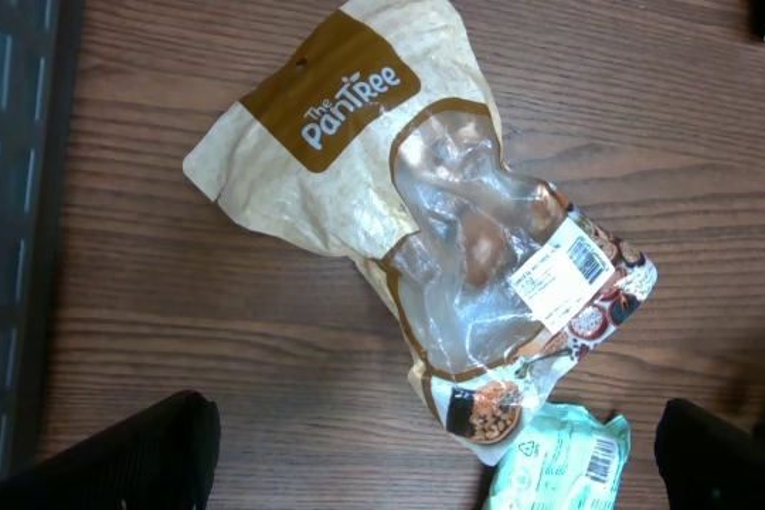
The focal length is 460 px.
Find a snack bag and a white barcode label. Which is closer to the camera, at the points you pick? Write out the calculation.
Snack bag: at (344, 162), depth ≈ 19.9 cm
White barcode label: at (599, 469), depth ≈ 26.2 cm
Depths: 19.9 < 26.2
Closer: snack bag
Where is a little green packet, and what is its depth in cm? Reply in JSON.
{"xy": [565, 458], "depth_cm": 25.8}
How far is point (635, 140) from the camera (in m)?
0.275
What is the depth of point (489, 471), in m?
0.274
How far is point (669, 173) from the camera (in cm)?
28.0
